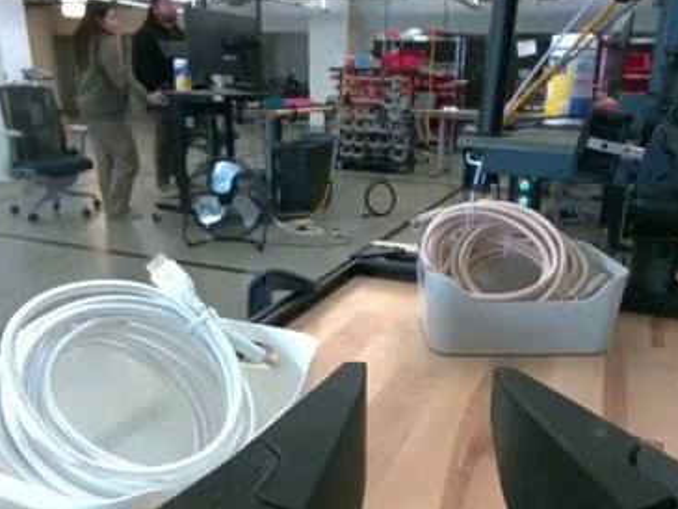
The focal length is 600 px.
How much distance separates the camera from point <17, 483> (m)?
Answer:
about 0.287 meters
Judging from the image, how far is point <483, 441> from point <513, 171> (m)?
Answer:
about 0.791 meters
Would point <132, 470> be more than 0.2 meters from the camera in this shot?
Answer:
yes
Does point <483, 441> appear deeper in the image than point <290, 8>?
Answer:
no
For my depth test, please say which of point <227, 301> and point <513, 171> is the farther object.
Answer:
point <227, 301>
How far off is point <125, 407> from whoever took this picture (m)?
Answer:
about 0.424 meters
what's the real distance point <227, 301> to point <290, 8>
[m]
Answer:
about 3.487 meters
